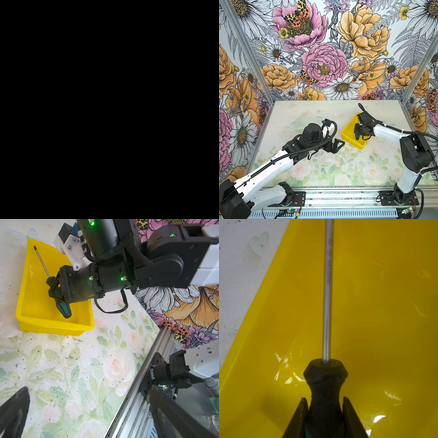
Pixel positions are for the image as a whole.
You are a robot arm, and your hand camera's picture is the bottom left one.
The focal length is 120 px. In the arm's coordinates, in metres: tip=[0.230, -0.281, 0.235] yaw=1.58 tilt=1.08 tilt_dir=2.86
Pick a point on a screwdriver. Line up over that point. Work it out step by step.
Screwdriver: at (63, 309)
Going straight down, the gripper lands at: (41, 402)
Offset right in the picture ≈ 0.007 m
Offset up in the picture ≈ 0.183 m
Picture right, in the arm's axes = (cos(yaw), sin(yaw)) = (cos(1.58), sin(1.58)) = (-0.009, 1.000)
Picture up, in the arm's axes = (-sin(yaw), cos(yaw)) = (-1.000, -0.009)
Move = offset right × picture right + offset up × picture up = 0.007 × (-0.009, 1.000) + 0.183 × (-1.000, -0.009) = (-0.183, 0.005) m
Goal = tip + move = (0.230, -0.281) + (-0.183, 0.005) = (0.047, -0.276) m
Distance to move = √((-0.183)² + 0.005²) = 0.183 m
Lined up before the move (within 0.02 m)? 0.183 ≥ 0.02, so no
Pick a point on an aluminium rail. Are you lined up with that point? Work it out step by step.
Aluminium rail: at (130, 398)
Going straight down, the gripper lands at: (41, 402)
Offset right in the picture ≈ 0.258 m
Offset up in the picture ≈ 0.007 m
Picture right, in the arm's axes = (cos(yaw), sin(yaw)) = (cos(1.58), sin(1.58)) = (-0.009, 1.000)
Picture up, in the arm's axes = (-sin(yaw), cos(yaw)) = (-1.000, -0.009)
Move = offset right × picture right + offset up × picture up = 0.258 × (-0.009, 1.000) + 0.007 × (-1.000, -0.009) = (-0.009, 0.258) m
Goal = tip + move = (0.230, -0.281) + (-0.009, 0.258) = (0.221, -0.023) m
Distance to move = √((-0.009)² + 0.258²) = 0.258 m
Lined up (within 0.02 m)? 0.258 ≥ 0.02, so no
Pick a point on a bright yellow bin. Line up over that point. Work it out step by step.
Bright yellow bin: at (36, 304)
Going straight down, the gripper lands at: (41, 402)
Offset right in the picture ≈ -0.056 m
Offset up in the picture ≈ 0.225 m
Picture right, in the arm's axes = (cos(yaw), sin(yaw)) = (cos(1.58), sin(1.58)) = (-0.009, 1.000)
Picture up, in the arm's axes = (-sin(yaw), cos(yaw)) = (-1.000, -0.009)
Move = offset right × picture right + offset up × picture up = -0.056 × (-0.009, 1.000) + 0.225 × (-1.000, -0.009) = (-0.224, -0.058) m
Goal = tip + move = (0.230, -0.281) + (-0.224, -0.058) = (0.006, -0.339) m
Distance to move = √((-0.224)² + (-0.058)²) = 0.231 m
Lined up before the move (within 0.02 m)? 0.231 ≥ 0.02, so no
